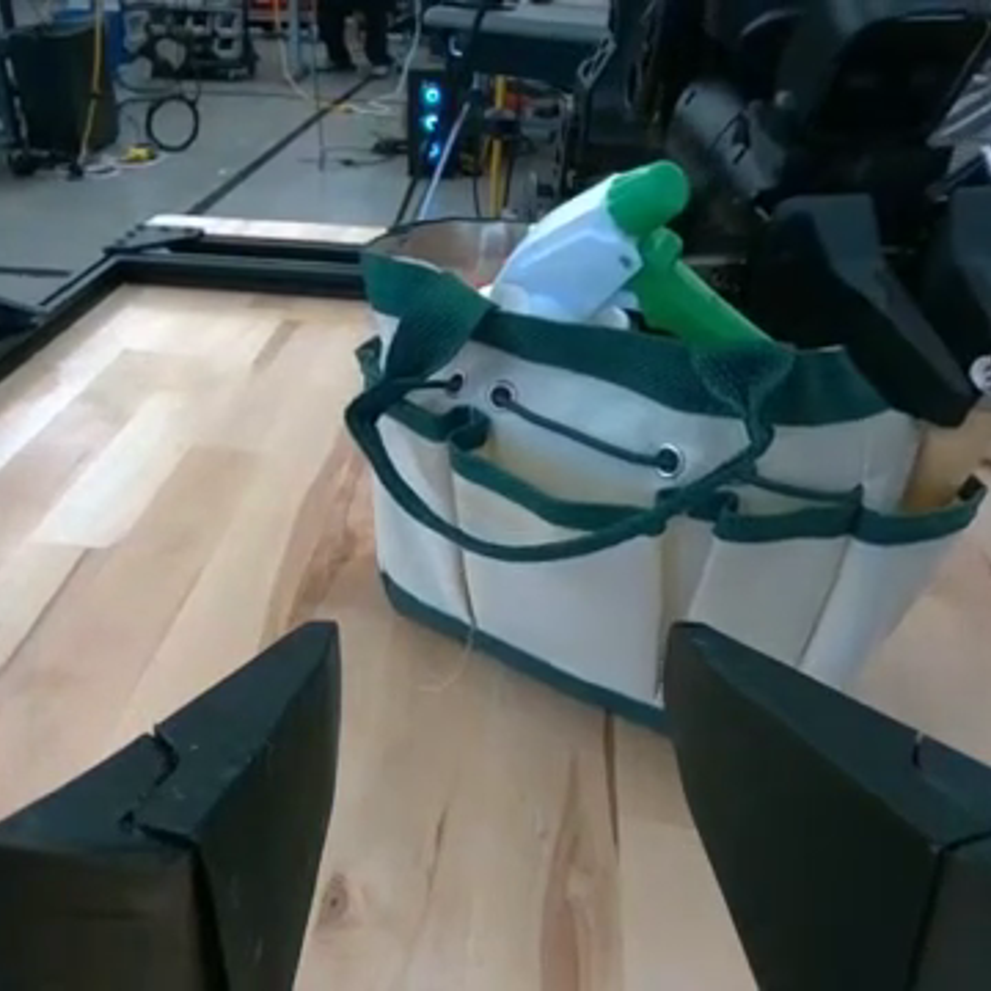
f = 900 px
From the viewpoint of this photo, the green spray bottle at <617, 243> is 22.7cm away.
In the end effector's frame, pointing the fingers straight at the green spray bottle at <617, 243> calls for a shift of 3.8cm to the right and 4.0cm up.
